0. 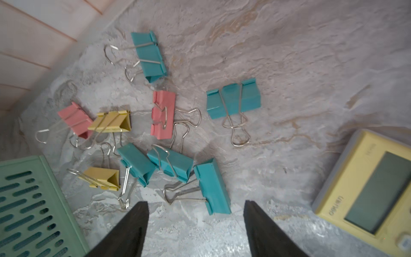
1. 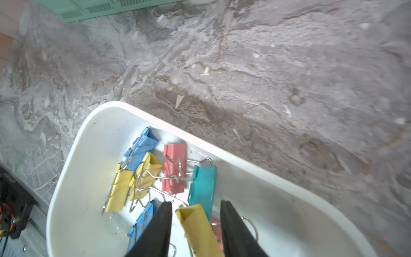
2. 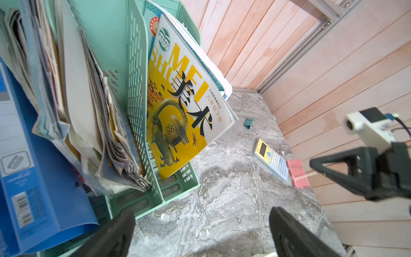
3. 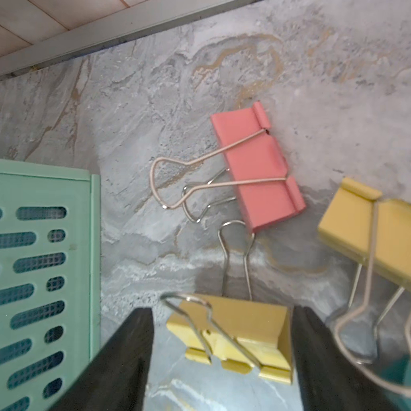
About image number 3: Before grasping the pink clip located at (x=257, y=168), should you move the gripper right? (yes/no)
yes

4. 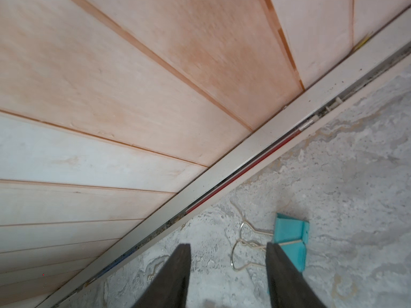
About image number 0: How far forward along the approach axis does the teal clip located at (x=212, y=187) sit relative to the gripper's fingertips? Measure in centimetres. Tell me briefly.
5 cm from the fingertips.

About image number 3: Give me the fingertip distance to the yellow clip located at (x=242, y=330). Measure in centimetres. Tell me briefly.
1 cm.

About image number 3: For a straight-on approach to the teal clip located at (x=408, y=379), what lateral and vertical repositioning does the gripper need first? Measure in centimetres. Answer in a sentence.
Slide 6 cm right and 1 cm down.

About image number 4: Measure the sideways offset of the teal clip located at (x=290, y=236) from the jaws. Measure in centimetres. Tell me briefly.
Best guess: 5 cm right.

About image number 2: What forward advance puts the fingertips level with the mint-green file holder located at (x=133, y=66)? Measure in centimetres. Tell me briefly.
About 21 cm.

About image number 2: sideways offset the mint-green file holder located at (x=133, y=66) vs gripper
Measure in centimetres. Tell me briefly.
Looks like 12 cm left.

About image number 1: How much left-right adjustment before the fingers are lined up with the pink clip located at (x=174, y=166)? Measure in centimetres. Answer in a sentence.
It comes to 3 cm left.

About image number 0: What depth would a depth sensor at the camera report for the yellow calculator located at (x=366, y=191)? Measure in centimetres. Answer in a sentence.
The depth is 12 cm.

